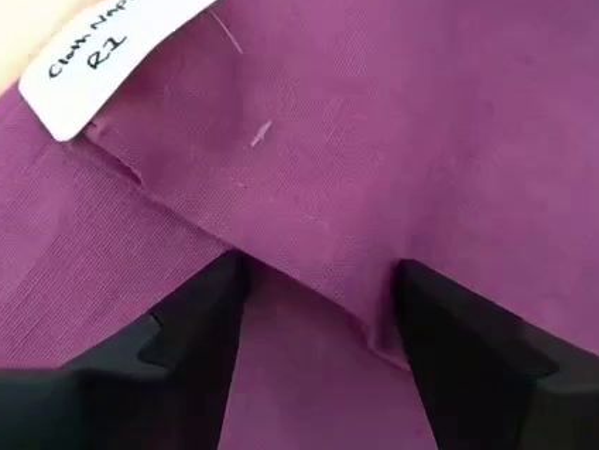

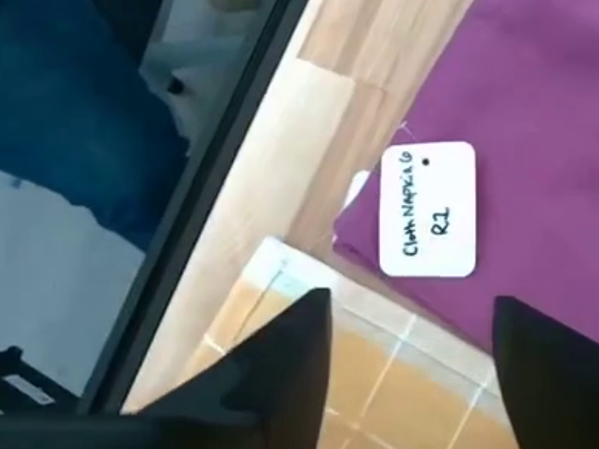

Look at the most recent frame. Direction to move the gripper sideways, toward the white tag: right.
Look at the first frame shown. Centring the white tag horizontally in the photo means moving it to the right.
